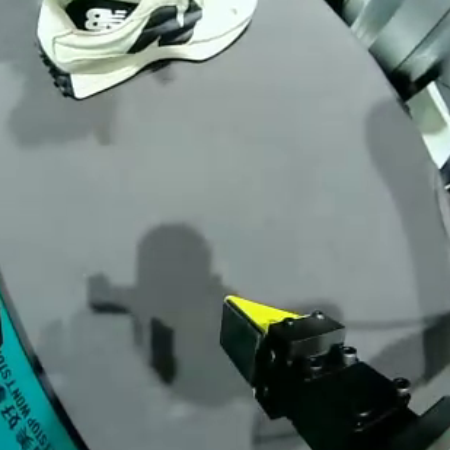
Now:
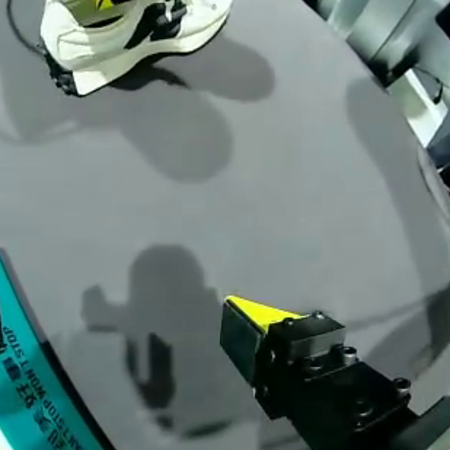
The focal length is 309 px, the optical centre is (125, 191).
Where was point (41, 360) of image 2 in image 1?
[29, 376]
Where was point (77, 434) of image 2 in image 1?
[59, 448]
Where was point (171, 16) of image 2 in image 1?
[183, 21]
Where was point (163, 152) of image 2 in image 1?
[166, 168]
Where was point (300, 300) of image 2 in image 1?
hidden
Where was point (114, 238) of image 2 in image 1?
[108, 258]
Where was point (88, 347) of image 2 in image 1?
[76, 365]
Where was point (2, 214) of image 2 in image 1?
out of view
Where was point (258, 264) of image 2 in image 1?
[256, 294]
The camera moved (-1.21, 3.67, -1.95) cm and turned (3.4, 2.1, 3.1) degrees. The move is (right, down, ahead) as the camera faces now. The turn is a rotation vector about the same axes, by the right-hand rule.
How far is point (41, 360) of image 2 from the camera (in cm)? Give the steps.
In image 1: (29, 376)
Lens distortion: too large to triangulate
Depth ≈ 25.3 cm
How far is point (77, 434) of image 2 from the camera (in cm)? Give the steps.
In image 1: (59, 448)
Lens distortion: too large to triangulate
Depth ≈ 21.2 cm
